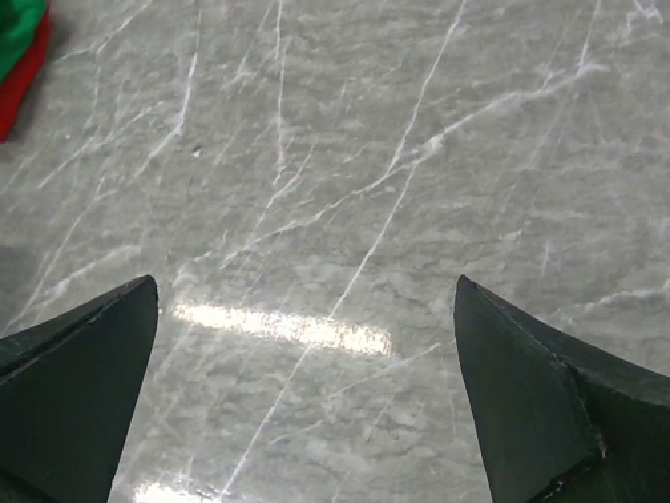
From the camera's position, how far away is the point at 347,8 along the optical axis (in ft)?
1.701

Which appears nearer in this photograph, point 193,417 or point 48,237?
point 193,417

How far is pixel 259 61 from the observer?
52.8 centimetres

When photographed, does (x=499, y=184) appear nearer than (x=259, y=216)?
Yes

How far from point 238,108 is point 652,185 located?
368 mm

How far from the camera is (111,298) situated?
0.125m

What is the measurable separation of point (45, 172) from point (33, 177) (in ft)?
0.055

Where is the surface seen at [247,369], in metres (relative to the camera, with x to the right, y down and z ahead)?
(-0.071, 0.095, 0.428)

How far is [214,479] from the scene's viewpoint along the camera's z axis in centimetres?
40.8

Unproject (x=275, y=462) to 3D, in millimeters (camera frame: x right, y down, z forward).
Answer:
(-45, 159, 399)

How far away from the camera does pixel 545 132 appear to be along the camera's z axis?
0.421 metres

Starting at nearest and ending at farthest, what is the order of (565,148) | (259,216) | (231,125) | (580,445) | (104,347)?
(580,445), (104,347), (565,148), (259,216), (231,125)

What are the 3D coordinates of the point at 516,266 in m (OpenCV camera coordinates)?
(0.136, 0.011, 0.395)

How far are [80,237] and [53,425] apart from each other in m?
0.478

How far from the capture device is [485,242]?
0.407 m

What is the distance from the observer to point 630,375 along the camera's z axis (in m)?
0.083

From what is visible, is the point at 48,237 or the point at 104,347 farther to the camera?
the point at 48,237

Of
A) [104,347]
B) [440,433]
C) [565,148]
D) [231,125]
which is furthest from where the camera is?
[231,125]

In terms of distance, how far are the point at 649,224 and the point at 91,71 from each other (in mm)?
593

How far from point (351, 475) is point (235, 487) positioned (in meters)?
0.091

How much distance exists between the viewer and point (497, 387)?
11.4 centimetres

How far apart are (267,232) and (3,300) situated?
0.294 meters

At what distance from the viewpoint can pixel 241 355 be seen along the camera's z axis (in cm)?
43.4
